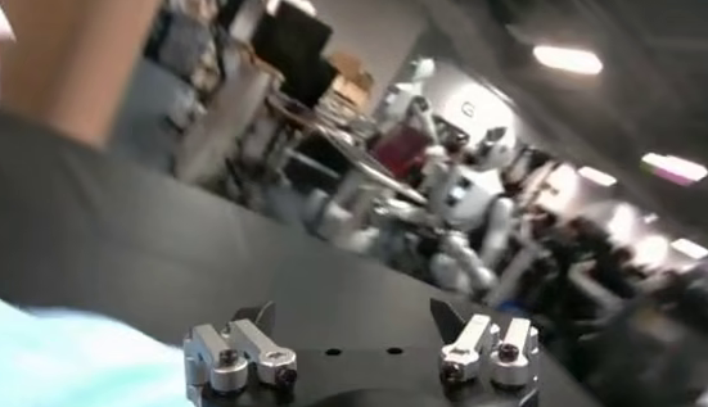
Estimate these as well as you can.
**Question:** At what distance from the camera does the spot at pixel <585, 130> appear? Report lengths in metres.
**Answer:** About 5.890 metres.

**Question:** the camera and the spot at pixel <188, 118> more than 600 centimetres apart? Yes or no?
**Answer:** No.

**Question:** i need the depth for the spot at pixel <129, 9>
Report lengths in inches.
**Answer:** About 51.0 inches.

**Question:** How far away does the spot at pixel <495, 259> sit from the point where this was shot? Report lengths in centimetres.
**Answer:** About 200.8 centimetres.

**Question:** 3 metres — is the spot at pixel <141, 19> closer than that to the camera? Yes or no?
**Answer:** Yes.

